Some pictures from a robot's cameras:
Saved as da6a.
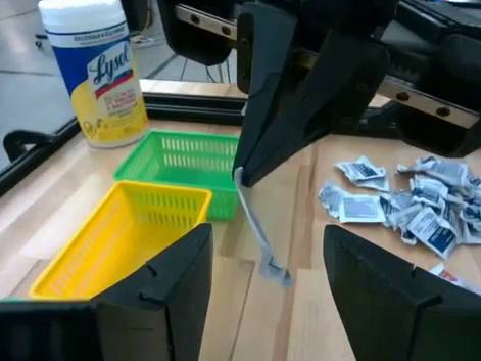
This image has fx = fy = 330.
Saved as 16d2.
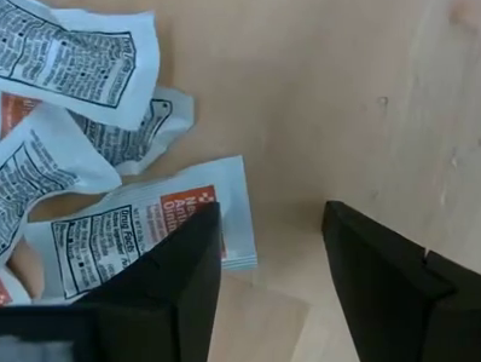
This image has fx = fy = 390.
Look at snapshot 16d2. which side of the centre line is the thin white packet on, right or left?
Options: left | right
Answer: left
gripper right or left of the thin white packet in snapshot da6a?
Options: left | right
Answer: left
